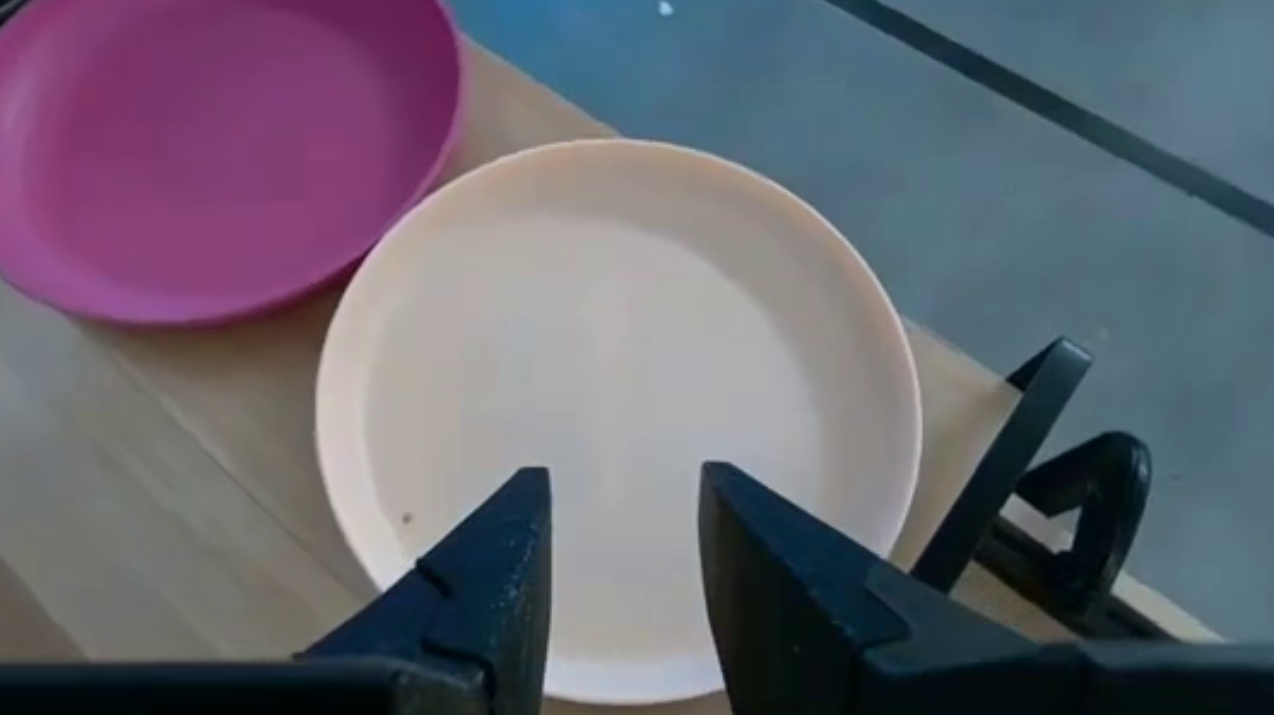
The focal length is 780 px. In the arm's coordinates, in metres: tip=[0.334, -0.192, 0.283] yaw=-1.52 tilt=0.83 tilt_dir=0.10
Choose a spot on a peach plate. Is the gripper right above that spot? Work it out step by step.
Peach plate: at (624, 400)
Where the gripper would land: (608, 634)
Error right in the image: about 0.008 m
Error up in the image: about 0.078 m
Image right, in the arm's axes = (cos(yaw), sin(yaw)) = (cos(-1.52), sin(-1.52)) = (0.051, -0.999)
Image up, in the arm's axes = (-sin(yaw), cos(yaw)) = (0.999, 0.051)
Move = error right * image right + error up * image up = 0.008 * (0.051, -0.999) + 0.078 * (0.999, 0.051) = (0.078, -0.004) m
Goal = tip + move = (0.334, -0.192) + (0.078, -0.004) = (0.412, -0.196) m
Distance to move = sqrt(0.078^2 + (-0.004)^2) = 0.078 m
Lined up (within 0.02 m)? 0.078 >= 0.02, so no
